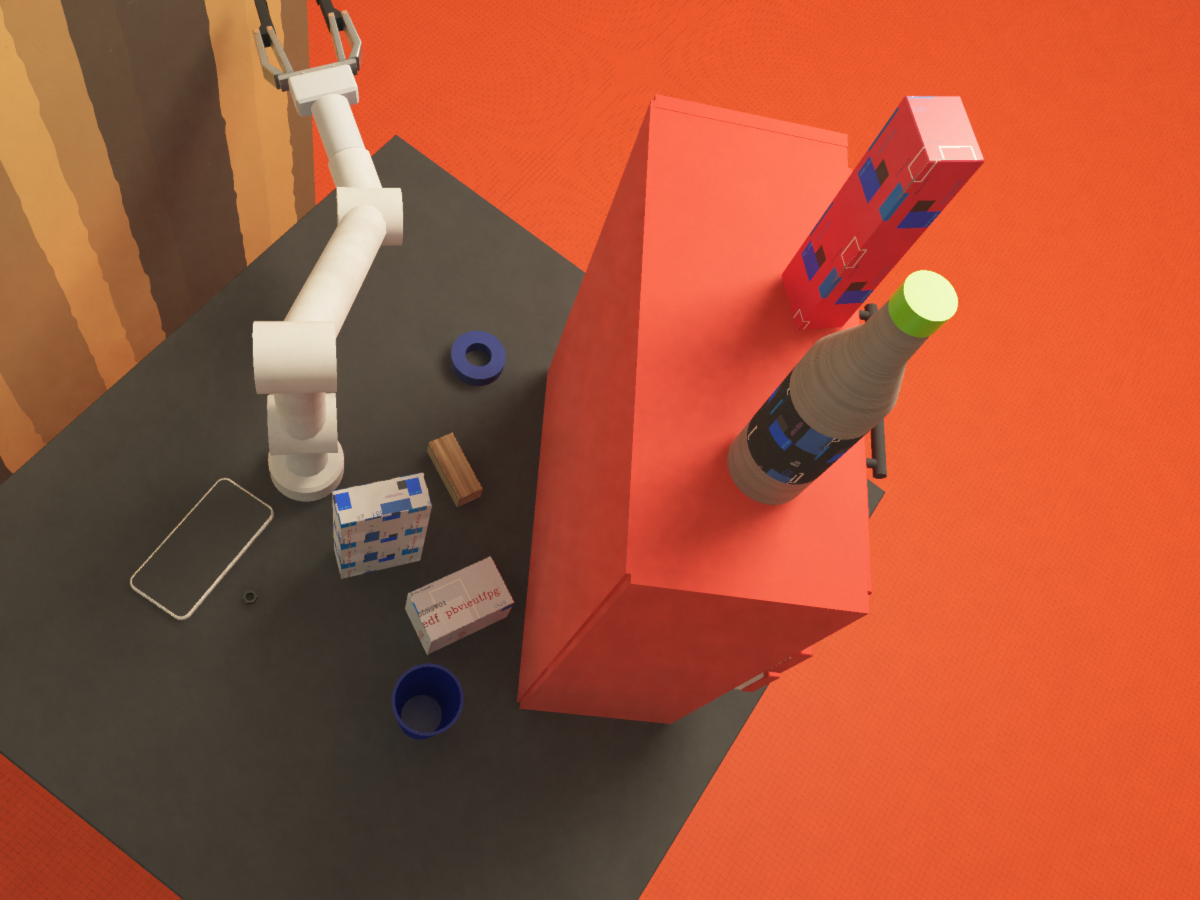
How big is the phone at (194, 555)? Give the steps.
Actual size ≈ 14.8 cm
Edges: (155, 603), (248, 492)
Apparent size = sqrt((248 - 155)^2 + (603 - 492)^2) = 145 px
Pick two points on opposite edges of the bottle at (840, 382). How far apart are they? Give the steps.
Actual size ≈ 5.8 cm
Edges: (808, 350), (879, 421)
Apparent size = sqrt((879 - 808)^2 + (421 - 350)^2) = 100 px
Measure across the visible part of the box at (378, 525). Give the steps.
Actual size ≈ 9.2 cm
Edges: (334, 535), (429, 515)
Apparent size = sqrt((429 - 334)^2 + (535 - 515)^2) = 97 px
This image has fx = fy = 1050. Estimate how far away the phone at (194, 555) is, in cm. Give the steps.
Distance from the camera = focal length * actual size / apparent size = 1050 * 14.8 / 145 = 107.2 cm
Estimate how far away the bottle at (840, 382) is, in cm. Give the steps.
Distance from the camera = focal length * actual size / apparent size = 1050 * 5.8 / 100 = 60.9 cm
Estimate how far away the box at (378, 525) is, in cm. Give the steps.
Distance from the camera = focal length * actual size / apparent size = 1050 * 9.2 / 97 = 99.6 cm
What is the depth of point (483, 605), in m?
1.091
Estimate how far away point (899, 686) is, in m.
2.246
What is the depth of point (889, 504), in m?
2.418
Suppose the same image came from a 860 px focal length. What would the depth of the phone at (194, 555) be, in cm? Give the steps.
Distance from the camera = focal length * actual size / apparent size = 860 * 14.8 / 145 = 87.8 cm
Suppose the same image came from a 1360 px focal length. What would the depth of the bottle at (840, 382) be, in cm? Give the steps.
Distance from the camera = focal length * actual size / apparent size = 1360 * 5.8 / 100 = 78.9 cm
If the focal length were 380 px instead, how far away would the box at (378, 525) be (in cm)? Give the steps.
Distance from the camera = focal length * actual size / apparent size = 380 * 9.2 / 97 = 36.0 cm
